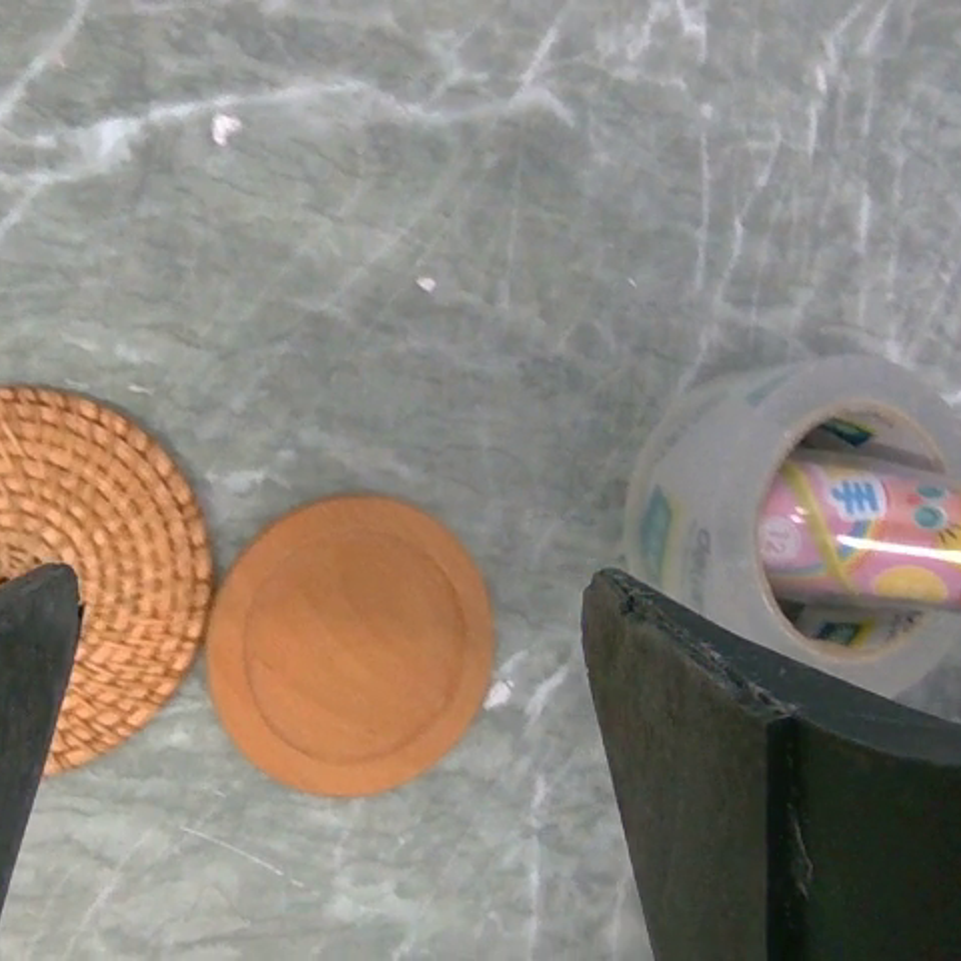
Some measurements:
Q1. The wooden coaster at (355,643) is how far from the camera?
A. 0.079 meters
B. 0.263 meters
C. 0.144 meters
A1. B. 0.263 meters

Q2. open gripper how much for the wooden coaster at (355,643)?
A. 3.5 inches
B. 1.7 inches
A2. A. 3.5 inches

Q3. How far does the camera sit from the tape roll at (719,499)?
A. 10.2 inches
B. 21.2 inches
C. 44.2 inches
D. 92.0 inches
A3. A. 10.2 inches

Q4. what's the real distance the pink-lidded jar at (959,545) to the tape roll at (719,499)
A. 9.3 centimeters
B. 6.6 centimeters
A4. B. 6.6 centimeters

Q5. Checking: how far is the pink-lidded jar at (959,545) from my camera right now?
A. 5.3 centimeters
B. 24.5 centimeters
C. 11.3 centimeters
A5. B. 24.5 centimeters

